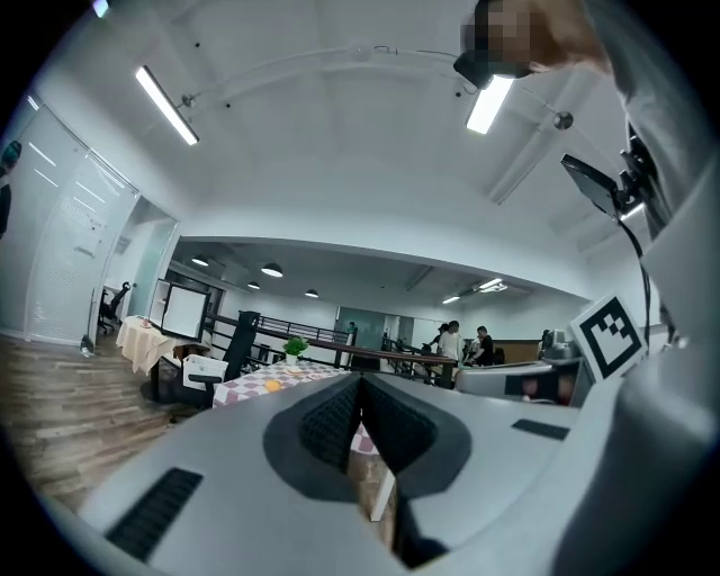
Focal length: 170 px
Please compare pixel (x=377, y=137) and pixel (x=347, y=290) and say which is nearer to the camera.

pixel (x=377, y=137)

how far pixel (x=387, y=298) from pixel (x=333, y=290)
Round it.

7 ft

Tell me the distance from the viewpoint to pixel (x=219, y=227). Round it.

7 ft

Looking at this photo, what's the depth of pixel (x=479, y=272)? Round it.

7 ft

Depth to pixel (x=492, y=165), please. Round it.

6 ft

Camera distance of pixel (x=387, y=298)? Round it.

22 ft

